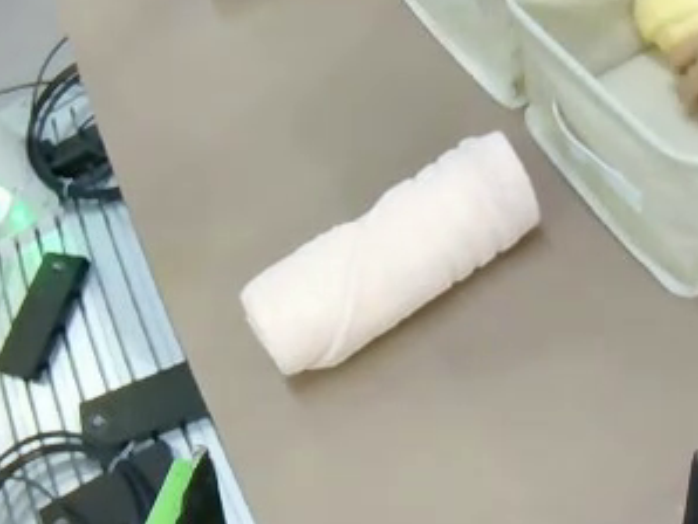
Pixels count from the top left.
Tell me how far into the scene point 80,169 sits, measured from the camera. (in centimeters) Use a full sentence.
The camera is separated from point 80,169 by 99.3cm.
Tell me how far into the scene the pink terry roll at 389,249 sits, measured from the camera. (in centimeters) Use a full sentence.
The camera is separated from the pink terry roll at 389,249 by 57.0cm.
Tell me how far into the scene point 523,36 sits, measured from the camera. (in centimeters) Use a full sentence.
The camera is separated from point 523,36 by 56.3cm.
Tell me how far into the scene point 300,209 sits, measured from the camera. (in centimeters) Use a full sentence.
The camera is separated from point 300,209 by 70.2cm.
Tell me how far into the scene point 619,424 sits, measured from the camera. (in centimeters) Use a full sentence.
The camera is separated from point 619,424 by 53.1cm.
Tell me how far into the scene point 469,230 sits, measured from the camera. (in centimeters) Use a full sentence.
The camera is separated from point 469,230 by 57.8cm.
